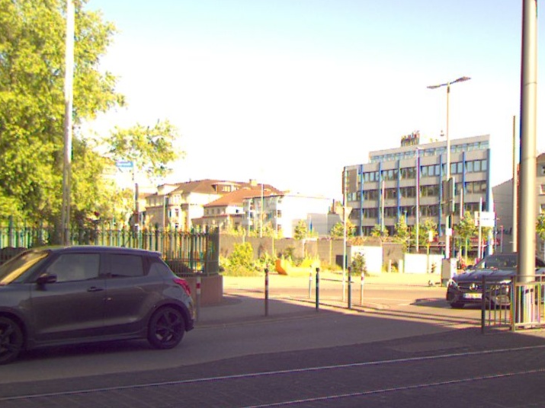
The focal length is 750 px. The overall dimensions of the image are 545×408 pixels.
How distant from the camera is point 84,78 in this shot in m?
52.6

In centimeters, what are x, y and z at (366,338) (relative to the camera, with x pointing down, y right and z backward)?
(188, 138, -1079)

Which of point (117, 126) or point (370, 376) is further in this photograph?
point (117, 126)

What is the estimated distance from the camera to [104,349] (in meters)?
10.2

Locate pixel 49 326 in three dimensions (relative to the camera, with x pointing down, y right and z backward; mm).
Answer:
(1565, -2920, -9936)

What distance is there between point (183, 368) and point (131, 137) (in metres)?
54.4

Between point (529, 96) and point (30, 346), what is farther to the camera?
point (529, 96)

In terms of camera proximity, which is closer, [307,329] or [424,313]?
[307,329]

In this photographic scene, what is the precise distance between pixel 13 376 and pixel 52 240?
11.2m

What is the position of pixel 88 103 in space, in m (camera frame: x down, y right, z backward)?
(-6.51, -12.48, -52.45)

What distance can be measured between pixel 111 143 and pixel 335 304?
149 ft

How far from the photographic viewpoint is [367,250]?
183ft

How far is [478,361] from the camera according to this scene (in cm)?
896

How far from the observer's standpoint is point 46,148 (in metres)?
56.5

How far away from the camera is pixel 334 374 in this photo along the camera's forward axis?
796 cm

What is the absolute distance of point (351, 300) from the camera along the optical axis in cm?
1929

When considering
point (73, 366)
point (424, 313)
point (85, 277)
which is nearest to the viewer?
point (73, 366)

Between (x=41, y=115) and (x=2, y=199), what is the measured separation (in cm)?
684

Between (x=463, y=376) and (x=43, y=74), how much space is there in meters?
49.2

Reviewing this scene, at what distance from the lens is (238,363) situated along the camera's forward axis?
8.71m

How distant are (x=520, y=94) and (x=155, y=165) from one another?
50.5m

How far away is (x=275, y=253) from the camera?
1840 inches

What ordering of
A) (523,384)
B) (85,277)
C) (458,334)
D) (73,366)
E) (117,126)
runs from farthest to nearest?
(117,126) > (458,334) > (85,277) > (73,366) > (523,384)
